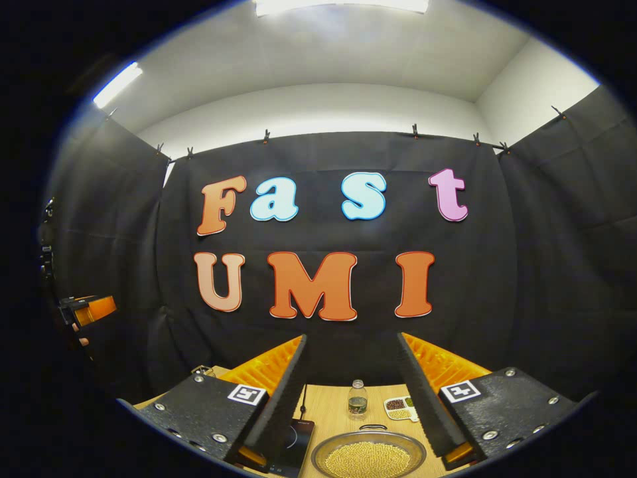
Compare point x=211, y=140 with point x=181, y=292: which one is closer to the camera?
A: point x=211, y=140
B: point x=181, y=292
B
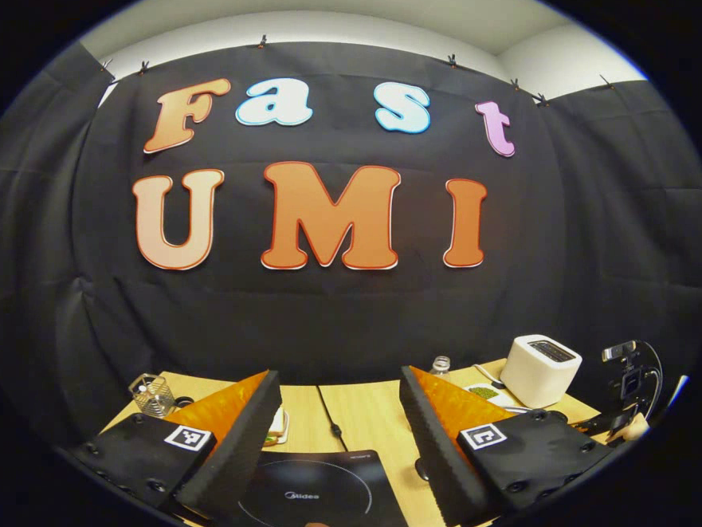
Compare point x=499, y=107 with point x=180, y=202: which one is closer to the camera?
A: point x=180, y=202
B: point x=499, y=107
A
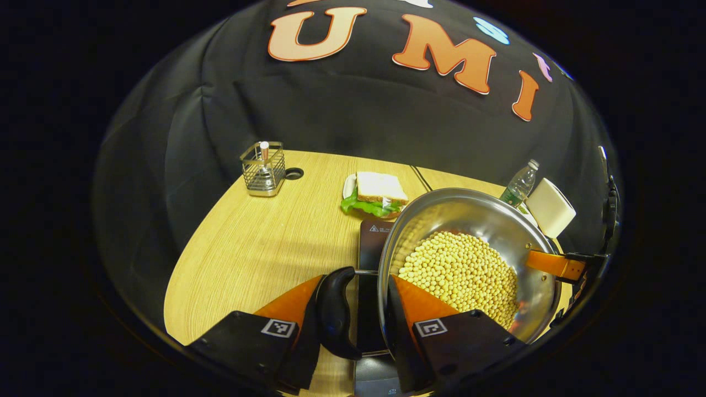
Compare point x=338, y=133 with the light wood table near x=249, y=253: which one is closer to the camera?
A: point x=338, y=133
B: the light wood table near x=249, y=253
B
